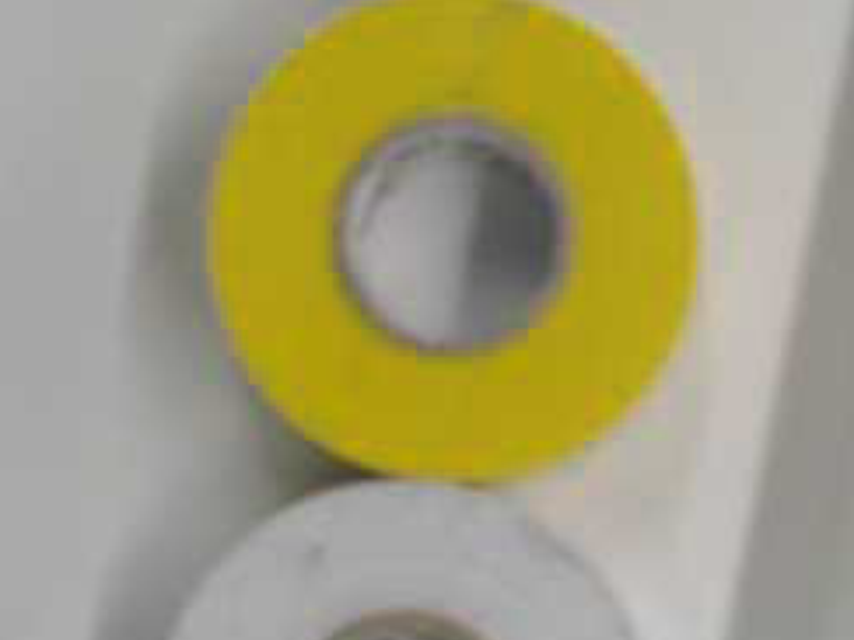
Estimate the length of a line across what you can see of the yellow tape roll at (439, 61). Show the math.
Physical span ≈ 7.4 cm
Edge pixels: (208, 236), (694, 236)
Span in pixels = 694 - 208 = 486 px
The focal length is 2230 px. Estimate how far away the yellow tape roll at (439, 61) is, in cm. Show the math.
Distance from the camera = focal length · physical span / span in pixels = 2230 · 7.4 / 486 = 34.0 cm
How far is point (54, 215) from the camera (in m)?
0.36
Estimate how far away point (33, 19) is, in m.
0.36
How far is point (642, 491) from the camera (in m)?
0.36
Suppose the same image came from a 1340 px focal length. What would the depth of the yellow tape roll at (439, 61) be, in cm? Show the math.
Distance from the camera = focal length · physical span / span in pixels = 1340 · 7.4 / 486 = 20.4 cm
